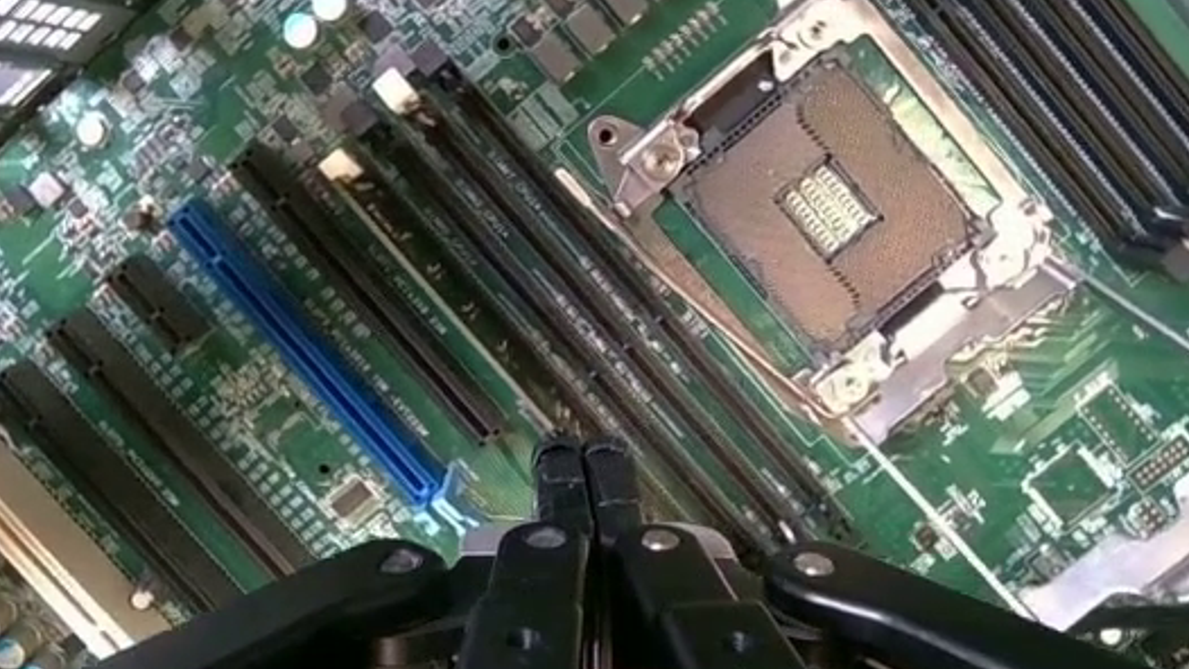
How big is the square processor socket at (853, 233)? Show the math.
Actual size ≈ 5.8 cm
Edge pixels: (752, 117), (912, 302)
Size in the image = √((912 - 752)² + (302 - 117)²) = 245 px
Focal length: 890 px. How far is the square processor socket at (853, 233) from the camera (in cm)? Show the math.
Depth = focal length × actual size / size in the image = 890 × 5.8 / 245 = 21.1 cm
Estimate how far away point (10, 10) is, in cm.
16.8
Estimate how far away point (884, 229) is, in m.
0.208
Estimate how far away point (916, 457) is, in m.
0.215
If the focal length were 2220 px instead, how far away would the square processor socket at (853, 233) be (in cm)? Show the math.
Depth = focal length × actual size / size in the image = 2220 × 5.8 / 245 = 52.6 cm
